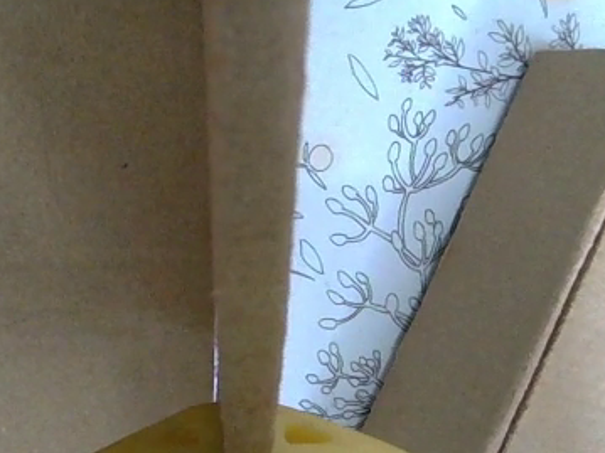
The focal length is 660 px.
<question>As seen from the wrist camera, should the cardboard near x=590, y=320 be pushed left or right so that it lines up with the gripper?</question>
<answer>left</answer>
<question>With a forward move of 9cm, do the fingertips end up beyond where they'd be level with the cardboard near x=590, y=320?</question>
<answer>yes</answer>
